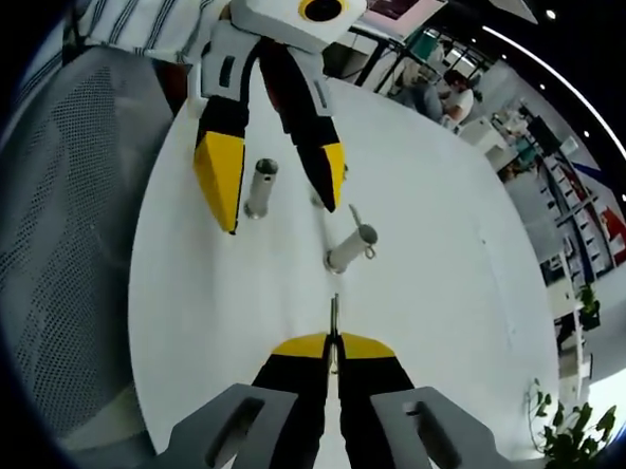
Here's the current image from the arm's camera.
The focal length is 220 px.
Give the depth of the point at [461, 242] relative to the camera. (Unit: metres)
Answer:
About 0.345 m.
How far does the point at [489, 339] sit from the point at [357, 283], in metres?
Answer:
~0.283 m
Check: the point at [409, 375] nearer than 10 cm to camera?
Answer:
No
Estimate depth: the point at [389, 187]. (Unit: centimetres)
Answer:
Roughly 33.0 cm from the viewpoint.
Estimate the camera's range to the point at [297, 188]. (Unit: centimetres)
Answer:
It's roughly 26.1 cm from the lens.
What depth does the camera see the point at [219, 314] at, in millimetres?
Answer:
167 mm.
